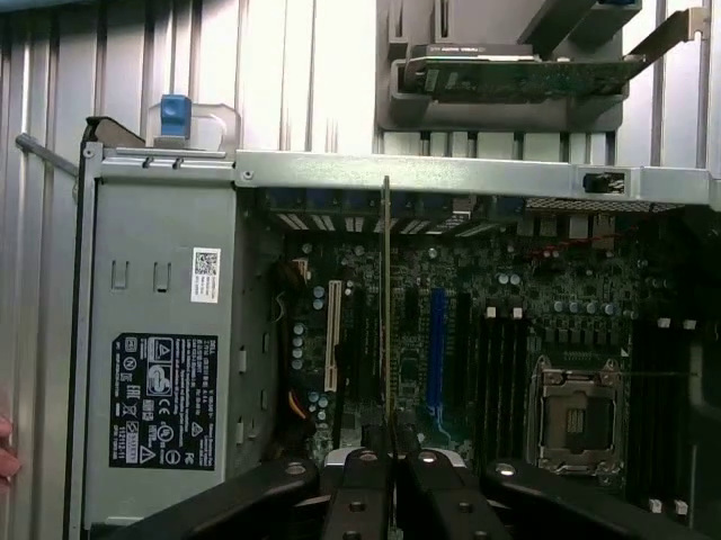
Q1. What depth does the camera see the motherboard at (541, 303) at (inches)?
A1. 13.9in, roughly.

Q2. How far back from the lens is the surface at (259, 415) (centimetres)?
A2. 28.7cm or so.

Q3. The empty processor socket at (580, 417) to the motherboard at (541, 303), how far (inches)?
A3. Close to 3.8in.

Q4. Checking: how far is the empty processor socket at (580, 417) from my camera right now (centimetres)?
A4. Estimated at 35.1cm.

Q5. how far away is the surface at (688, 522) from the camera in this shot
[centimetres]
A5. That's 34.9cm.

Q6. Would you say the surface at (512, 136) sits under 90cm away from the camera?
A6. Yes

